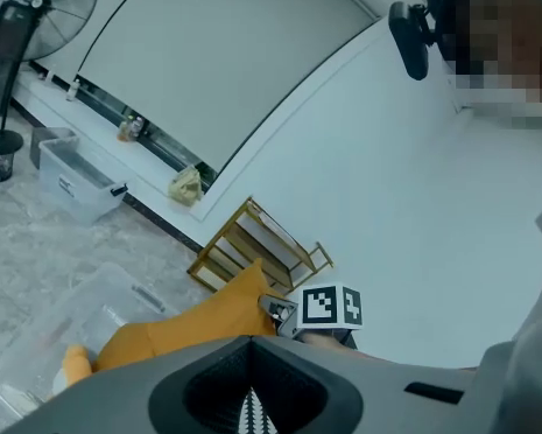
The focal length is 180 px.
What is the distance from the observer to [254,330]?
1.014 ft

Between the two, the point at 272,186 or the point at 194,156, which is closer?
the point at 272,186

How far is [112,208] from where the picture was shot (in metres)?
1.025

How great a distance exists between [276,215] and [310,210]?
10.18 inches

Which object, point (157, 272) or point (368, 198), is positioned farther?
point (368, 198)

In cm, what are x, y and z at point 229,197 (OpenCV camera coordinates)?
(-30.1, -14.4, 125.8)

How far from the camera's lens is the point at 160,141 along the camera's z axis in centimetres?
142.2

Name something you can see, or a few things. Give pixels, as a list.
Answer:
- held pillow [188, 334]

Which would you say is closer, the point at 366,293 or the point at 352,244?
the point at 366,293

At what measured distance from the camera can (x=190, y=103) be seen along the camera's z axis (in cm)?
115.3

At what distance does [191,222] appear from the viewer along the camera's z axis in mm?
1296

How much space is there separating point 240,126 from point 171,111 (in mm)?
541

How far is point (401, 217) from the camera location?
3.846 feet

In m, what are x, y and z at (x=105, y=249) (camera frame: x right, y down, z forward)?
(-0.983, 0.150, 0.784)

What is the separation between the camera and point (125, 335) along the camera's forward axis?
0.437 meters

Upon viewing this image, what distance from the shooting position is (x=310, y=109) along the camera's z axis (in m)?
1.106

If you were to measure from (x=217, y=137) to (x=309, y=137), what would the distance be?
65.6cm

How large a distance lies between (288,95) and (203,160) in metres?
0.782
